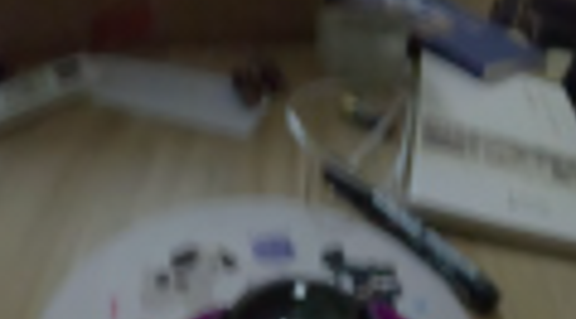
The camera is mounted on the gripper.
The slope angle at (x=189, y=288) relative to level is 1°.
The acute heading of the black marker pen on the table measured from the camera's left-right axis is 52°.
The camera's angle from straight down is 51°.
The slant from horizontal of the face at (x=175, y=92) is 1°.
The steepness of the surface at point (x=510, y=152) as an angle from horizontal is 1°.
